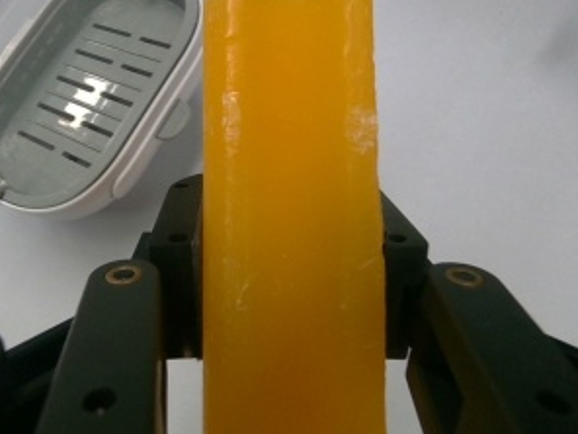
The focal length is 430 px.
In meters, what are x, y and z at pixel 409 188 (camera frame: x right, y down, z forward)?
(0.061, -0.015, 0.228)

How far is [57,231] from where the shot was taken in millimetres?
205

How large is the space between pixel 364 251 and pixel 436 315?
1.6 centimetres

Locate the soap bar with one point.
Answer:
(288, 212)

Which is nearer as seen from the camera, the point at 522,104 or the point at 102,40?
the point at 102,40

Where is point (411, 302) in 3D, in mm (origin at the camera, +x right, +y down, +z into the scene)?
(23, 16, 84)

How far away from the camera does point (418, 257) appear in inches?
3.25

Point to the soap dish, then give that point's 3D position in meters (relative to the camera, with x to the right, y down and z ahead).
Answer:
(67, 98), at (-0.105, -0.056, 0.191)

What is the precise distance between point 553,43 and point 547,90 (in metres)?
0.03

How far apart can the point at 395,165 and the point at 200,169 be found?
0.10 metres

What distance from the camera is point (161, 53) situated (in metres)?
0.19

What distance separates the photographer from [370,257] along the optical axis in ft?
0.24

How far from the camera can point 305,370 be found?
0.235 ft

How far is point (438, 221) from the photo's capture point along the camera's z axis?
226 mm

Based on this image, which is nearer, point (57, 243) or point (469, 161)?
point (57, 243)

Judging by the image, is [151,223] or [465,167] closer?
[151,223]

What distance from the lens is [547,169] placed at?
0.785 ft

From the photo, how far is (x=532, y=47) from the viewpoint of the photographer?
10.04 inches
